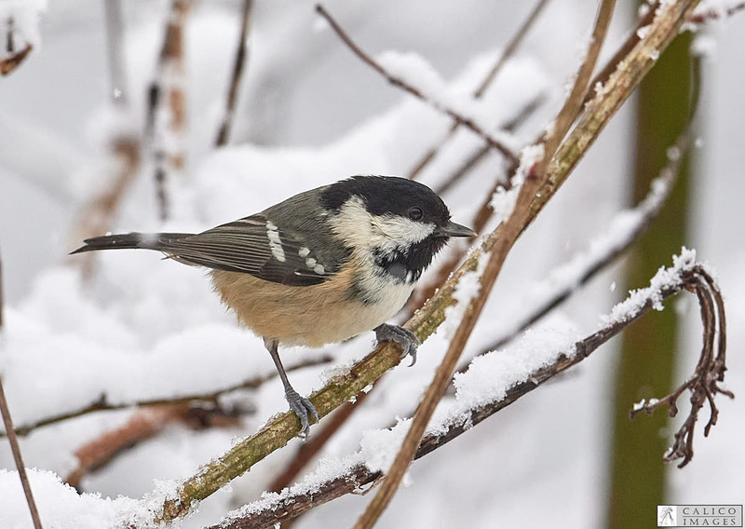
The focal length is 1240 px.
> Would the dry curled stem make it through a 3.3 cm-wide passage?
Yes
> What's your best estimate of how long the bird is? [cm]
10.9 cm
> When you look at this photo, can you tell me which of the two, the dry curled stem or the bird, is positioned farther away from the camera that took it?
The bird
